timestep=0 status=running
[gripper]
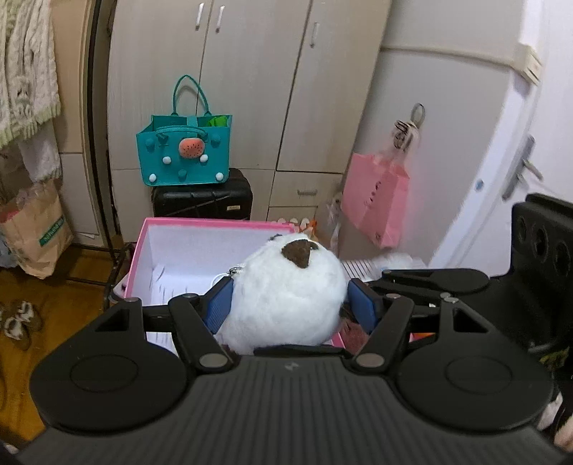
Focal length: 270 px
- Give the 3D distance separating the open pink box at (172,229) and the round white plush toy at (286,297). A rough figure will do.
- Best guess: 10 inches.
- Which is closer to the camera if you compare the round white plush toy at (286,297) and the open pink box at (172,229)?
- The nearer one is the round white plush toy.
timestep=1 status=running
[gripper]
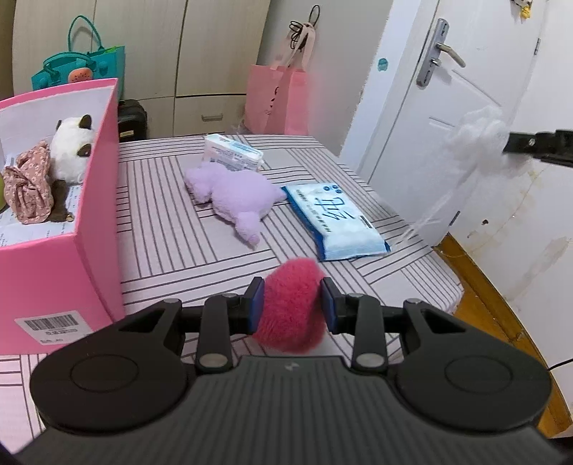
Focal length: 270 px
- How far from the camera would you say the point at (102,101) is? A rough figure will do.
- Its depth is about 10 inches.
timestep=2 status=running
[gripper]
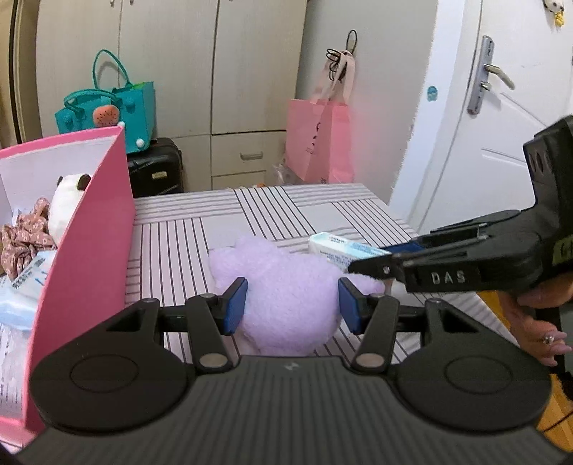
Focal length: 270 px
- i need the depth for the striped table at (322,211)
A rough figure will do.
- Around 14 inches.
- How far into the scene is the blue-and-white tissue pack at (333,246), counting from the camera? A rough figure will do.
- About 8 inches from the camera.
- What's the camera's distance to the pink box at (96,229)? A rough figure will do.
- Roughly 6 inches.
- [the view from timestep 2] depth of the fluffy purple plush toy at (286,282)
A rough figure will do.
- I'd say 6 inches.
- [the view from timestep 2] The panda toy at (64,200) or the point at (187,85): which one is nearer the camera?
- Pretty sure it's the panda toy at (64,200).
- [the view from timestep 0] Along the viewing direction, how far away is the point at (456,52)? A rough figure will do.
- I'd say 22 inches.
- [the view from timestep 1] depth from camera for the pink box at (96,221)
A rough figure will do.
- Roughly 5 inches.
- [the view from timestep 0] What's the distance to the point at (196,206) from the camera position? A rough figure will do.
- It's 33 inches away.
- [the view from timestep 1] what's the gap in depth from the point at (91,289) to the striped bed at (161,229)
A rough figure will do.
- 5 inches farther.
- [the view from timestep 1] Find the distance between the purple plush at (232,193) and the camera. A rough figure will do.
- It's about 10 inches away.
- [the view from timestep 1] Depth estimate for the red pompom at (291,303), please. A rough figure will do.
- It's roughly 5 inches from the lens.
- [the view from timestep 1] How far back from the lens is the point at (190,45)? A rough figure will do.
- About 31 inches from the camera.
